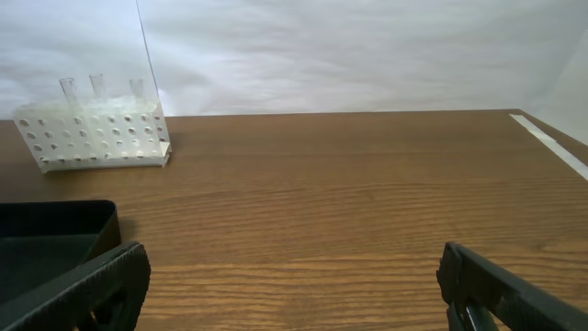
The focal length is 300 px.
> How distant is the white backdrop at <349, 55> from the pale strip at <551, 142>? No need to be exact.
398mm.
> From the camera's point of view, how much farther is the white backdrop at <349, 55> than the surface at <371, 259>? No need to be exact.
263mm.
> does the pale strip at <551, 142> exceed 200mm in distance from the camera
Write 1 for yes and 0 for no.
1
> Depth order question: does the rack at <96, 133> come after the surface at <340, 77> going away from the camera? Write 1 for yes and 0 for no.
0
